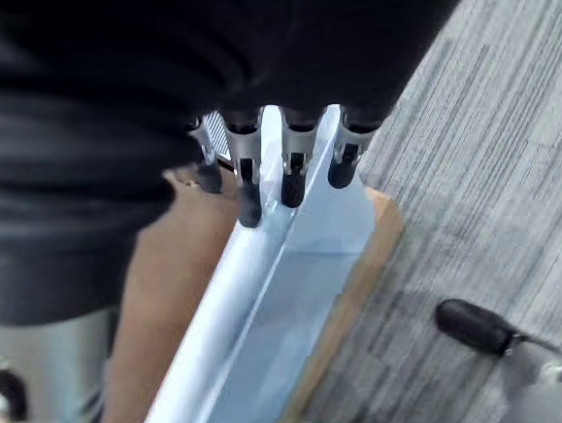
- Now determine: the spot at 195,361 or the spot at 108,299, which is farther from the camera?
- The spot at 195,361
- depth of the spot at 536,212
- Around 19.7 inches
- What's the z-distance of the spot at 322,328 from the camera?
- Around 19.0 inches
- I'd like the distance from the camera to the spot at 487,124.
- Around 21.4 inches
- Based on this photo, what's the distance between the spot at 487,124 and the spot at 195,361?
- Around 23.4 inches
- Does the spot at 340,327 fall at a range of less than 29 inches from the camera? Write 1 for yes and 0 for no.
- 1
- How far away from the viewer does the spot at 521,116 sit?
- Around 20.6 inches
